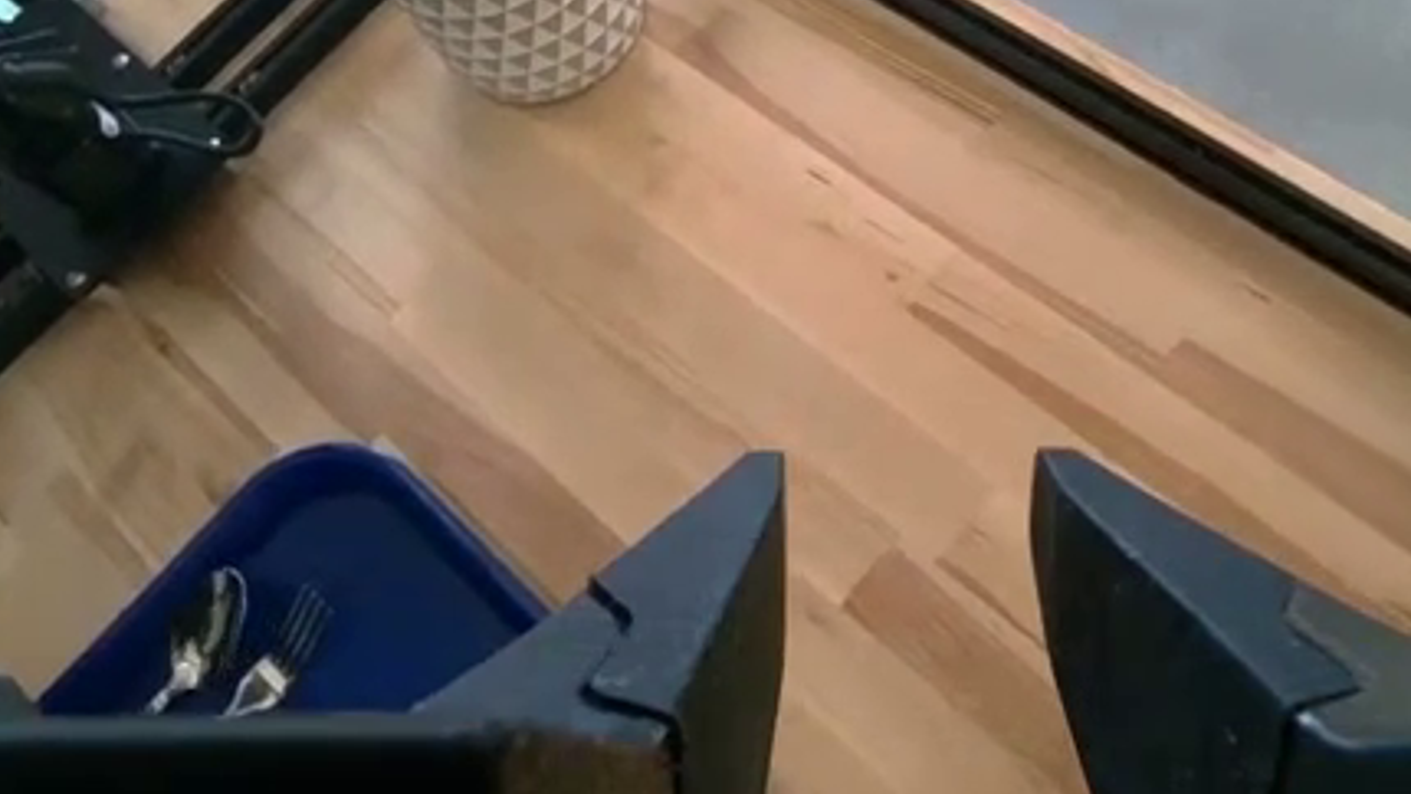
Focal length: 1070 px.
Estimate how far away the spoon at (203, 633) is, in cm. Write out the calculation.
True size ≈ 6.3 cm
Edge pixels: (186, 693), (223, 567)
Size in pixels = √((223 - 186)² + (693 - 567)²) = 131 px
Distance from the camera = focal length × true size / size in pixels = 1070 × 6.3 / 131 = 51.5 cm
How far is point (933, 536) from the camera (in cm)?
50.5
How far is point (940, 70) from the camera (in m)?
0.598
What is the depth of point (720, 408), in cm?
54.6
